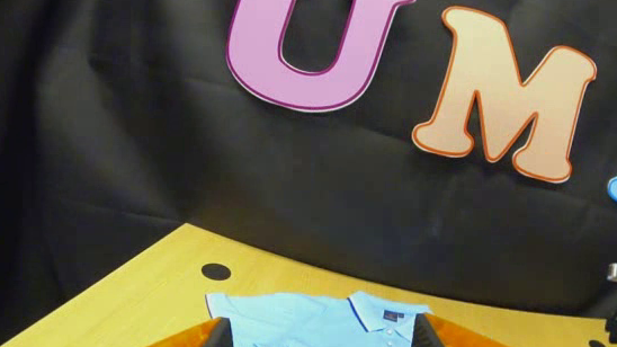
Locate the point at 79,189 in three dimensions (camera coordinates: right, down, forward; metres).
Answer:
(-0.516, 0.041, 0.692)

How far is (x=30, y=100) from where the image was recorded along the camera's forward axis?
0.637 m

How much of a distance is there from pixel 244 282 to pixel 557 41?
76.1 cm

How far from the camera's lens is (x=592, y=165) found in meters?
0.532

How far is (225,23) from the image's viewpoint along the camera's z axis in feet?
2.013

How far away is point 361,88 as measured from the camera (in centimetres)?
59.8

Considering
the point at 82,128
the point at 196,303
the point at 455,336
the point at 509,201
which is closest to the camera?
the point at 455,336

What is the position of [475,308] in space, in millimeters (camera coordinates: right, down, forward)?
(326, 303, 610)

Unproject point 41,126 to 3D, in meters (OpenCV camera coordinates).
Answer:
(-0.617, -0.121, 0.656)

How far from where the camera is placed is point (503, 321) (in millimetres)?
568

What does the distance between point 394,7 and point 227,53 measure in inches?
12.44

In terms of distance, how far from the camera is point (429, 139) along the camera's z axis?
23.27 inches

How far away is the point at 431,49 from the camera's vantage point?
56.4 centimetres

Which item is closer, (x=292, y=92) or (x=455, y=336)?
(x=455, y=336)

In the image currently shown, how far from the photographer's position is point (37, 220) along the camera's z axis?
2.309ft

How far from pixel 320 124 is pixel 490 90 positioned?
0.312 metres

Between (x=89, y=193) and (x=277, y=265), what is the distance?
1.488 feet

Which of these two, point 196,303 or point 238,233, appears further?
point 238,233

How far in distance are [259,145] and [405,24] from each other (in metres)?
0.364

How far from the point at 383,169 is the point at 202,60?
41.0 centimetres

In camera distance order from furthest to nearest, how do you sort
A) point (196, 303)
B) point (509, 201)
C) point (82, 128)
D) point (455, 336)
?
point (82, 128) > point (509, 201) > point (196, 303) > point (455, 336)

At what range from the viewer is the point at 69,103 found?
2.132ft
